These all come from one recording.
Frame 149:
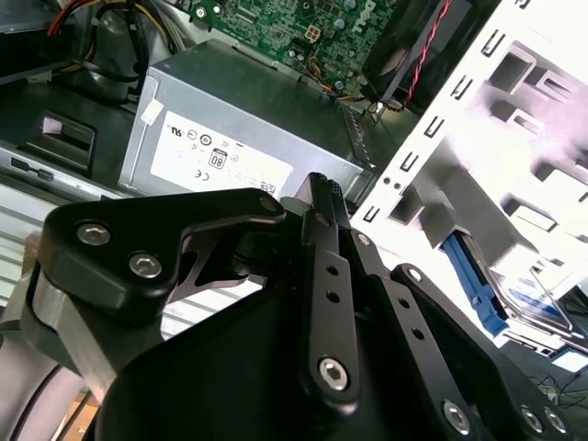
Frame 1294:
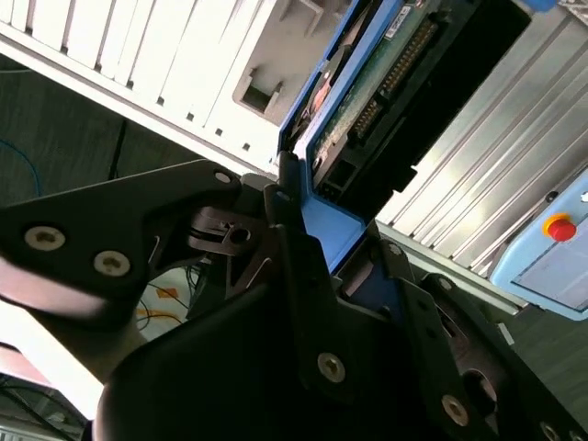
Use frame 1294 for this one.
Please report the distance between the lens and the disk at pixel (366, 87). 13cm or so.
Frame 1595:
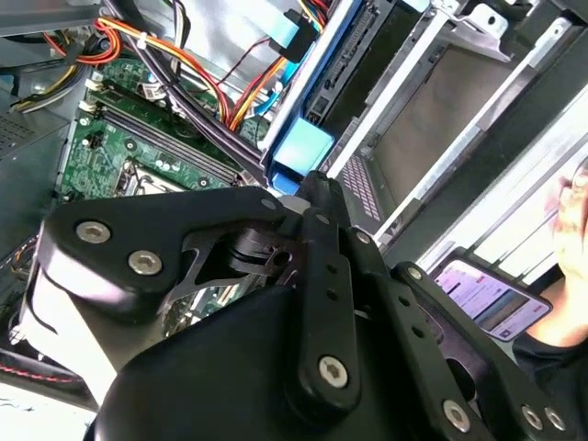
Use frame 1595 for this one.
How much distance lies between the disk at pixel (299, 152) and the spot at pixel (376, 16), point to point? Straight line: 7cm.
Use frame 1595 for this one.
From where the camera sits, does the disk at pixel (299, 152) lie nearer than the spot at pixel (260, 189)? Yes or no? No.
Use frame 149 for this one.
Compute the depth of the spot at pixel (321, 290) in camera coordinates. Depth: 8cm.
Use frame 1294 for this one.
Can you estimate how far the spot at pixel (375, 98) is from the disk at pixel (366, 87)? Looks like 1cm.
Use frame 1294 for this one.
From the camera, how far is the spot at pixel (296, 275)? I'd estimate 8cm.
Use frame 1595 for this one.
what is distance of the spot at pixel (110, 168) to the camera Estimated at 35cm.
